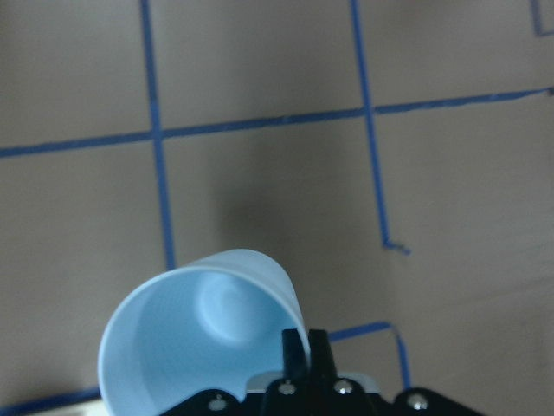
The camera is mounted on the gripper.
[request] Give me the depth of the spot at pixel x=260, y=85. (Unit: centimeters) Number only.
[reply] 44.6
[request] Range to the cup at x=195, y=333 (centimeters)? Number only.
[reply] 20.3
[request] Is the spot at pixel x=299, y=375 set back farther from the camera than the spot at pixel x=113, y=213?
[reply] no
